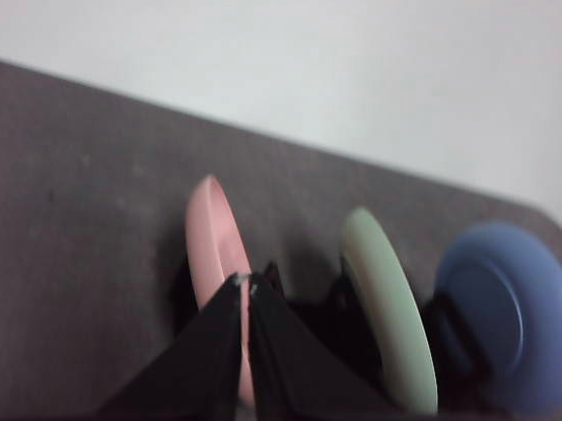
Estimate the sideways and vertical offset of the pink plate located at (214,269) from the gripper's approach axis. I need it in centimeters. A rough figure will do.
Shift 2 cm left and 9 cm down.

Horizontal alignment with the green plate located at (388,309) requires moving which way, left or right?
I'd say right.

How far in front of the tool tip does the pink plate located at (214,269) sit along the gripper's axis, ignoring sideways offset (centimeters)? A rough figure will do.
I'd say 16 cm.

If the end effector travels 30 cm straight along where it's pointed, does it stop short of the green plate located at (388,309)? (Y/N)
N.

